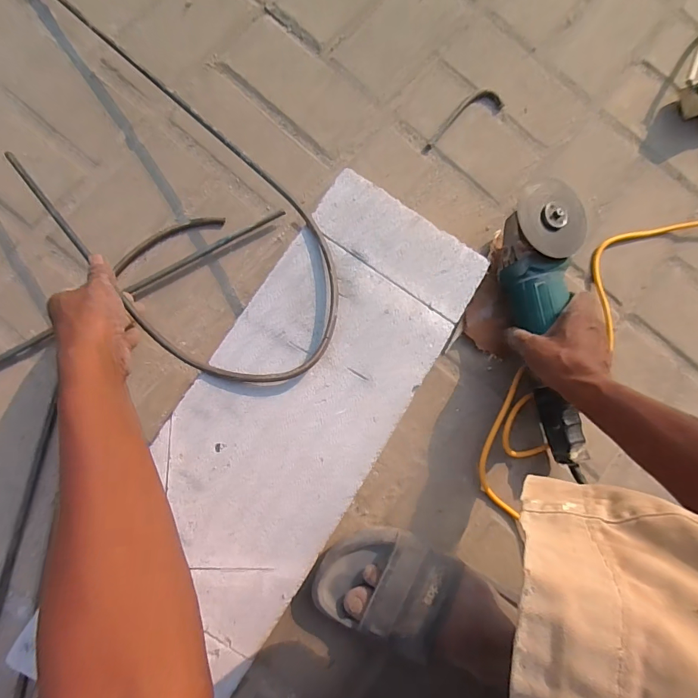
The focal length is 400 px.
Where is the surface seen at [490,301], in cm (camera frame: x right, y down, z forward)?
(17.6, -5.7, 52.1)

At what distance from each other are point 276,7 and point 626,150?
0.506m

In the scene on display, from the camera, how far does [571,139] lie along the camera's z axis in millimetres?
585

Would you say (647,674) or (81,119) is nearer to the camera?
(647,674)

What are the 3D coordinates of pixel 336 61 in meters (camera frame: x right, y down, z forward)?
(-0.019, -0.370, 0.553)

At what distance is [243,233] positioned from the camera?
0.495m

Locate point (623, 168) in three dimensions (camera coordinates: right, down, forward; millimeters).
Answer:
(372, -241, 589)

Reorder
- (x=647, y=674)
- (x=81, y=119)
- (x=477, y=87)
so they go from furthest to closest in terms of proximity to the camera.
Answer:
1. (x=477, y=87)
2. (x=81, y=119)
3. (x=647, y=674)

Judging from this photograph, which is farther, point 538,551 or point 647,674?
point 538,551

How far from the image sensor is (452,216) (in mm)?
545

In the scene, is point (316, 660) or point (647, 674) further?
point (316, 660)

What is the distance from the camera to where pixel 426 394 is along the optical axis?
1.681 ft

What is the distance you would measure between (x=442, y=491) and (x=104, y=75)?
0.653 m

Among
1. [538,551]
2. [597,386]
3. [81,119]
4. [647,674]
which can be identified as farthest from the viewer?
[81,119]

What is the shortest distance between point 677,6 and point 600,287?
0.437 m

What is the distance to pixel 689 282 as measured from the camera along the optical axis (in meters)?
0.586

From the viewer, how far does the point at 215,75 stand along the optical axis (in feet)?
1.708

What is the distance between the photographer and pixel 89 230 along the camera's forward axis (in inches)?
18.15

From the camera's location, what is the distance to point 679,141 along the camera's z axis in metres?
0.610

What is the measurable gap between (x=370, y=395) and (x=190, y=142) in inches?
15.10

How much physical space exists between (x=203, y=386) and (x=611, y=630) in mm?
366

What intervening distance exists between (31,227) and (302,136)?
345mm

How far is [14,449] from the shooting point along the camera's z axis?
16.65 inches
